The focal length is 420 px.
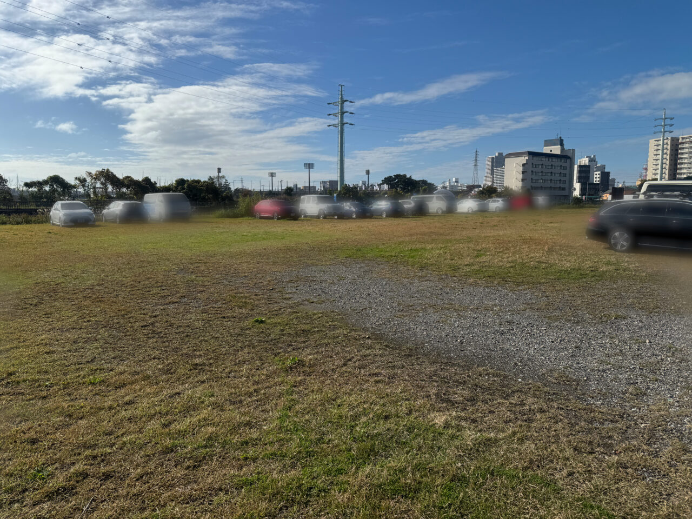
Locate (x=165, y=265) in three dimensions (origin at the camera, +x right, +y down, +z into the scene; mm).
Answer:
(-4634, 159, 10828)

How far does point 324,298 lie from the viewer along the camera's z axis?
24.3 feet

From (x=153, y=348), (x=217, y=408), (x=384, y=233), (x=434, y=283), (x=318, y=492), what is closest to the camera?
(x=318, y=492)

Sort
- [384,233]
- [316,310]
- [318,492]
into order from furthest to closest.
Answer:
[384,233], [316,310], [318,492]

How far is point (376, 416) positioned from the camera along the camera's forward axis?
10.8 feet

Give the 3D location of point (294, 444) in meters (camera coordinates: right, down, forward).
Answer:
(-0.35, 1.26, 2.89)

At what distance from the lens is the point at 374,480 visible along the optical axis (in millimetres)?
2531

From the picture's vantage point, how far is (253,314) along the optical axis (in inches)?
249

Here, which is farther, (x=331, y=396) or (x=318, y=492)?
(x=331, y=396)

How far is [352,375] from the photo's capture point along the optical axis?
13.3 feet

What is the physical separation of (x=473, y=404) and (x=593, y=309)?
4.05 meters

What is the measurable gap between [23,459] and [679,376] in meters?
5.38

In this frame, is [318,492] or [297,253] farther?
[297,253]

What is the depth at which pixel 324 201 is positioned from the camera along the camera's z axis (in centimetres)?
3184

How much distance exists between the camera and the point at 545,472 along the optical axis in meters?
2.60

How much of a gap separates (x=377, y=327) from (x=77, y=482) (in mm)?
3777

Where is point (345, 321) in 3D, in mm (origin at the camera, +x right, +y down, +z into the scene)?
(-4, 877, 5988)

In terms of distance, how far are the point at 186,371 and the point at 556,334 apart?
14.4 feet

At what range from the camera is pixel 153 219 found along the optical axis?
25.5m

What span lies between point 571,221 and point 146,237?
2013 cm

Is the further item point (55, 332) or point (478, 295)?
point (478, 295)

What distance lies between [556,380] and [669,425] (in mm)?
940

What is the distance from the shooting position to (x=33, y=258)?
480 inches
